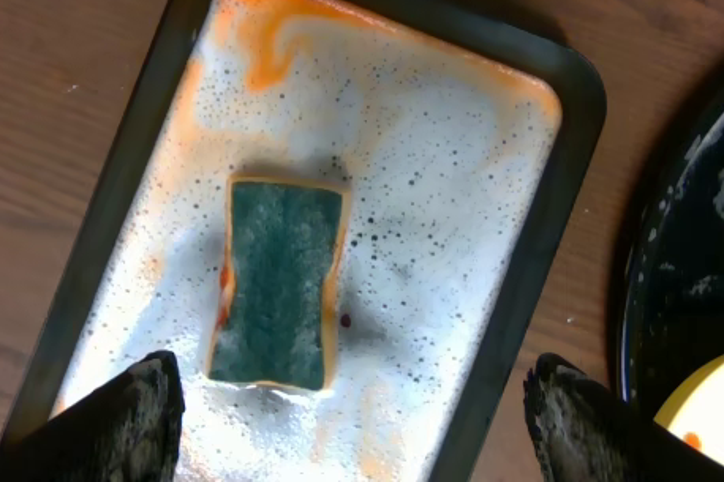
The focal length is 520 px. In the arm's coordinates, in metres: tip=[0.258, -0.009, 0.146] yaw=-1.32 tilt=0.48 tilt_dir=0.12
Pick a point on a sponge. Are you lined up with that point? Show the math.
Sponge: pixel (280, 280)
Going straight down, the gripper lands at: (330, 281)
Offset right in the picture ~ -0.022 m
Offset up in the picture ~ 0.000 m
Picture right, in the arm's axes = (cos(yaw), sin(yaw)) = (cos(-1.32), sin(-1.32)) = (0.248, -0.969)
Picture up, in the arm's axes = (-sin(yaw), cos(yaw)) = (0.969, 0.248)
Move = offset right * picture right + offset up * picture up = -0.022 * (0.248, -0.969) + 0.000 * (0.969, 0.248) = (-0.005, 0.021) m
Goal = tip + move = (0.258, -0.009) + (-0.005, 0.021) = (0.253, 0.012) m
Length of the move = sqrt((-0.005)**2 + 0.021**2) = 0.022 m
Lined up (within 0.02 m)? 0.022 >= 0.02, so no
